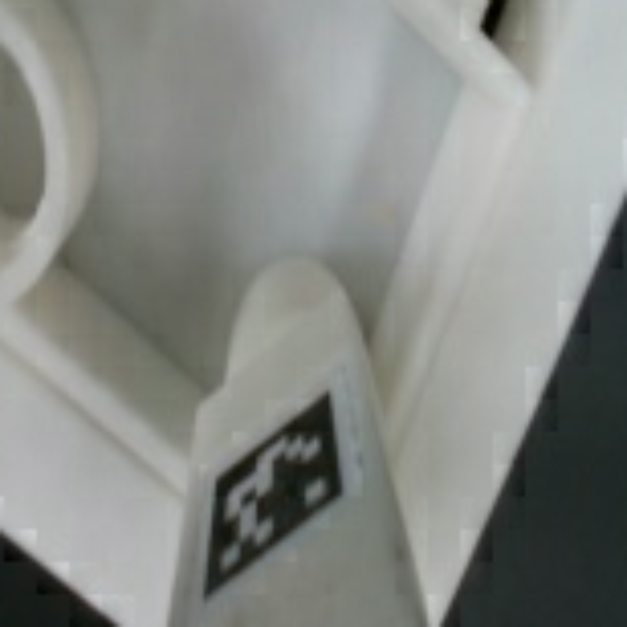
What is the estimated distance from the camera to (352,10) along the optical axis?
142 millimetres

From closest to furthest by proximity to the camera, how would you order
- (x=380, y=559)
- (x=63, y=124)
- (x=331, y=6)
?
(x=380, y=559)
(x=63, y=124)
(x=331, y=6)

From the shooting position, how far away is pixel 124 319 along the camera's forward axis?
5.83 inches

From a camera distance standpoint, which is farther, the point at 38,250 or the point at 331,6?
the point at 331,6

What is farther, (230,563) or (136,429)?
(136,429)

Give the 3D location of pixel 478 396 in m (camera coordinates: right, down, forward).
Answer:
(0.033, 0.009, 0.131)

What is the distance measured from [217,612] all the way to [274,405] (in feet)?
0.103

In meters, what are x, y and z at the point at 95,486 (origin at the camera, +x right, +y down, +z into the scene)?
(-0.044, 0.020, 0.126)

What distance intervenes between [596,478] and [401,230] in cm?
6.4

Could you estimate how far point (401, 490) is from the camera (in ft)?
0.436

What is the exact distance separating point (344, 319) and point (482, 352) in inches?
1.18

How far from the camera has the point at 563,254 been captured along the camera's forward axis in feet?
0.416

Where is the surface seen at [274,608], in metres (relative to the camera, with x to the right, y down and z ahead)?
(-0.005, 0.020, 0.075)

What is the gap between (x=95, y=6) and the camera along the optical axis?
137 mm

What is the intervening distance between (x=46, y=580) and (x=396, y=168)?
10.4 centimetres

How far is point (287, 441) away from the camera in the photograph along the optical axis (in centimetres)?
9.8

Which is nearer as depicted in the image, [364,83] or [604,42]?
[604,42]

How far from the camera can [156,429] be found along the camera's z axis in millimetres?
127

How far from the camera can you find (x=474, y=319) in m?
0.128

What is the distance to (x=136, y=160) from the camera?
143mm

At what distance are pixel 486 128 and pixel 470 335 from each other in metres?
0.023

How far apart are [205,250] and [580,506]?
102 millimetres

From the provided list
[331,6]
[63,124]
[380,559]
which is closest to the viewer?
[380,559]
